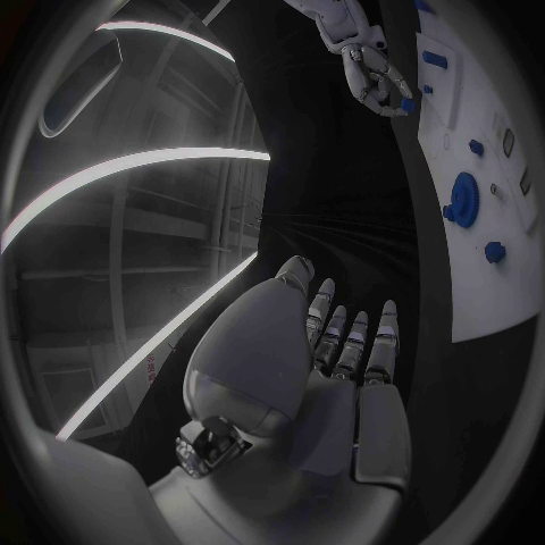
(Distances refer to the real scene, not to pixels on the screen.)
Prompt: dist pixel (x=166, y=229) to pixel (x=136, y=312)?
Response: Around 1.13 m

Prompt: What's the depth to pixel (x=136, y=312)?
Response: Around 1.76 m

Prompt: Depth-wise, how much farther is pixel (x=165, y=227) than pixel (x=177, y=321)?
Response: Around 0.29 m

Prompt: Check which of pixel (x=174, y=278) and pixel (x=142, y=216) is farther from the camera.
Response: Pixel (x=174, y=278)

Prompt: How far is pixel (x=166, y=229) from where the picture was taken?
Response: Around 1.75 m

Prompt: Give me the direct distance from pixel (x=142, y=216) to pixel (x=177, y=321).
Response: Around 1.16 m

